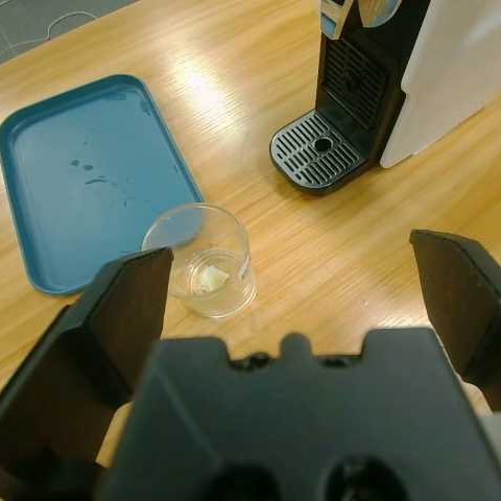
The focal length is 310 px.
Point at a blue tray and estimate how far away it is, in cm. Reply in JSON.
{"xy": [93, 166], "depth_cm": 32.8}
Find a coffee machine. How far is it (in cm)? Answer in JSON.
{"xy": [408, 67], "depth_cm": 21.4}
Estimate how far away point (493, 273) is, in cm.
8.1
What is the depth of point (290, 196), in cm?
32.4
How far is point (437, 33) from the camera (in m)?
0.19
